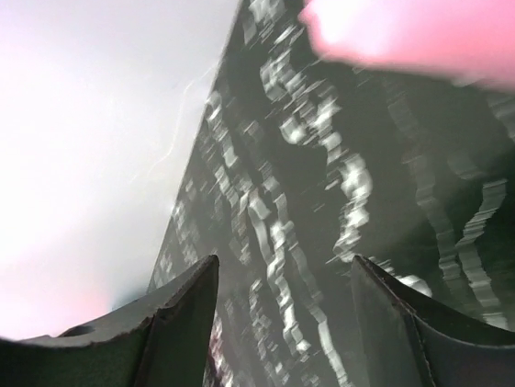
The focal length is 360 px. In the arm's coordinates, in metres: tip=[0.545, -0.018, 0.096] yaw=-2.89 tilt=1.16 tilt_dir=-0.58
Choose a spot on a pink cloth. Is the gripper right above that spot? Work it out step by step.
Pink cloth: pixel (514, 41)
Where the gripper would land: (411, 242)
Offset right in the picture ≈ 0.049 m
Offset up in the picture ≈ 0.087 m
Picture right, in the arm's axes = (cos(yaw), sin(yaw)) = (cos(-2.89), sin(-2.89)) = (-0.969, -0.249)
Picture up, in the arm's axes = (-sin(yaw), cos(yaw)) = (0.249, -0.969)
Move = offset right × picture right + offset up × picture up = 0.049 × (-0.969, -0.249) + 0.087 × (0.249, -0.969) = (-0.026, -0.097) m
Target = tip + move = (0.545, -0.018) + (-0.026, -0.097) = (0.519, -0.115) m
Length of the move = √((-0.026)² + (-0.097)²) = 0.100 m
Lined up (within 0.02 m)? 0.100 ≥ 0.02, so no
